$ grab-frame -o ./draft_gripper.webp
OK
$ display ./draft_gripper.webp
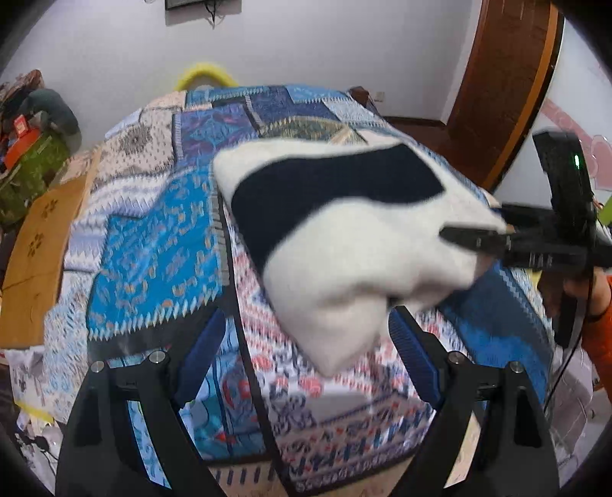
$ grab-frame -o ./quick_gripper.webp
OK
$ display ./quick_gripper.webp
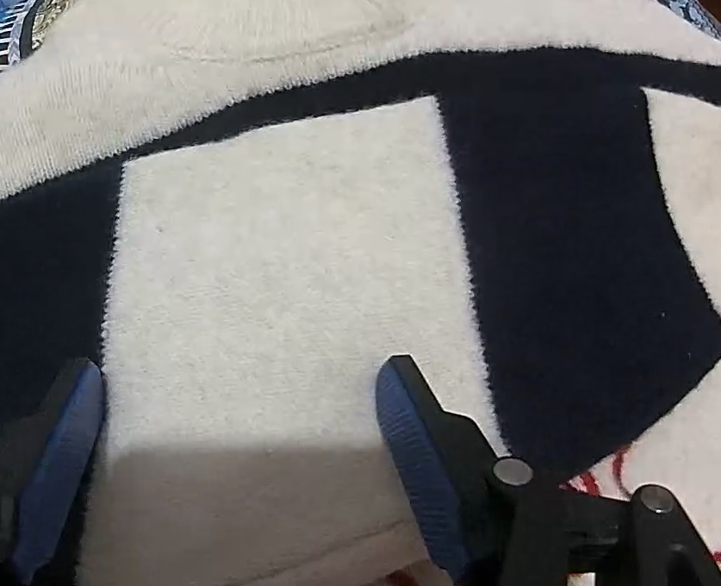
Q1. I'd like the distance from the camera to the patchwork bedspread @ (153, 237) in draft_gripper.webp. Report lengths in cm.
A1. It's about 25.1 centimeters away.

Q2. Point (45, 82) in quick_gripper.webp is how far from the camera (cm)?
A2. I'd estimate 14.8 centimeters.

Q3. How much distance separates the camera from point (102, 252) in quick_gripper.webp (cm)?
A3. Depth: 13.0 centimeters.

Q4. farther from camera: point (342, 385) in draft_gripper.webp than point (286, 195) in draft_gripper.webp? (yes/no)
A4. no

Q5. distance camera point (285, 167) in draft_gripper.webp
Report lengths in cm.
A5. That's 19.7 centimeters.

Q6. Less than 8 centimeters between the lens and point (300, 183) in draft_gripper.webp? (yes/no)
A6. no

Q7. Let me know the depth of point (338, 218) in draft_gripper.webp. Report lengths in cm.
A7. I'd say 14.5 centimeters.

